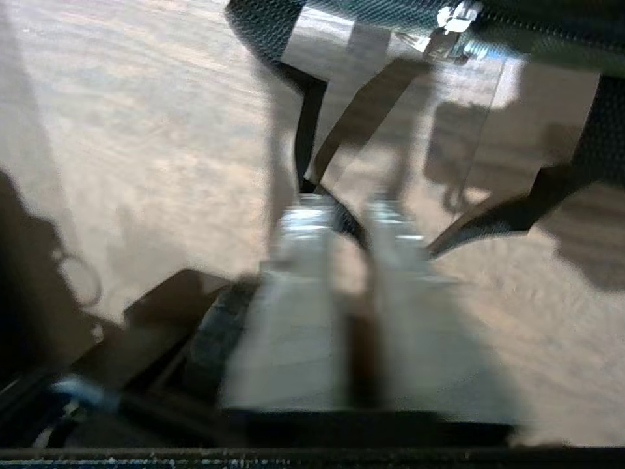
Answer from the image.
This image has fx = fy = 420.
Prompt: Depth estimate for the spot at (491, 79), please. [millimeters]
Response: about 269 mm

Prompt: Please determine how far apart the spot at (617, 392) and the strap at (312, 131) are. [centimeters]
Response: about 33.8 cm

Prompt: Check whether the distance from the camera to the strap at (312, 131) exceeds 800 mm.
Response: nope

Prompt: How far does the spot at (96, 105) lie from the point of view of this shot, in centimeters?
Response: about 42.0 cm

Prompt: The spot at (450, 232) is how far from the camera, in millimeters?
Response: about 336 mm

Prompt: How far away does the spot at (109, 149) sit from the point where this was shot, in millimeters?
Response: about 446 mm

